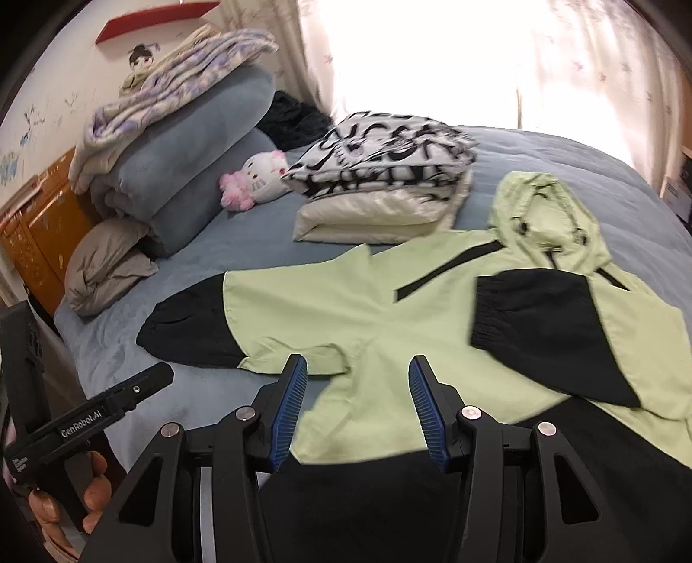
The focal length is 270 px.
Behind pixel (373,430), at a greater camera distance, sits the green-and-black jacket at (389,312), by 124 millimetres.
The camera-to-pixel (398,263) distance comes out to 485 millimetres.
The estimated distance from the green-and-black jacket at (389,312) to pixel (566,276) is 325 millimetres.
